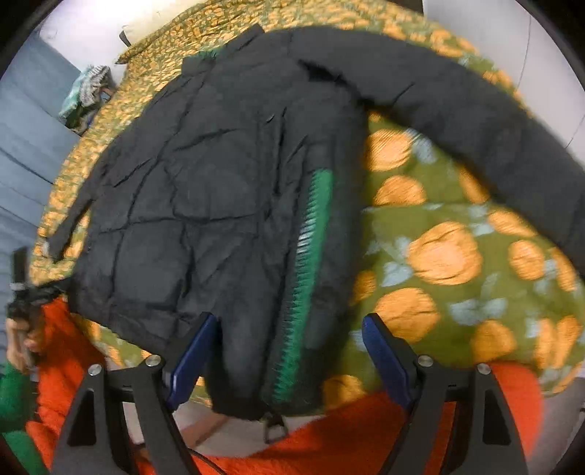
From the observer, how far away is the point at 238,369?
9.6cm

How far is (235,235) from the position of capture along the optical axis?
0.509 ft

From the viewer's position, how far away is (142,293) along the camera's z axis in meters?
0.162

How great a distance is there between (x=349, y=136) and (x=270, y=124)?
80 millimetres

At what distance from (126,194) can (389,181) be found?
12.37 inches

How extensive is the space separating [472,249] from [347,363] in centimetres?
10.5

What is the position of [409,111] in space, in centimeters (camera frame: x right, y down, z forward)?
(9.7, -11.4, 13.5)

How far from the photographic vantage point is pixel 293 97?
0.592 feet

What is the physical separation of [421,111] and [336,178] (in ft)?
0.354

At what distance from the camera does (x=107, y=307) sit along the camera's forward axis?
19.3 cm

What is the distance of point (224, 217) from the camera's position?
169mm

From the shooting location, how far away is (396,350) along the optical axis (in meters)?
0.074

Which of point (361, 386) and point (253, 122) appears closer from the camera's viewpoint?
point (361, 386)

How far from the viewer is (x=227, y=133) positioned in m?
0.204

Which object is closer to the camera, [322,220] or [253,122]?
[322,220]

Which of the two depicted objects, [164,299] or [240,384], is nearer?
[240,384]

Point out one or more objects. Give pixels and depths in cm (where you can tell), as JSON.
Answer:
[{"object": "outstretched sleeve", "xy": [475, 121]}, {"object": "green zipper", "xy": [310, 248], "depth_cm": 10.7}]

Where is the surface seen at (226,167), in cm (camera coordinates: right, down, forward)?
(-5.5, -7.6, 18.6)
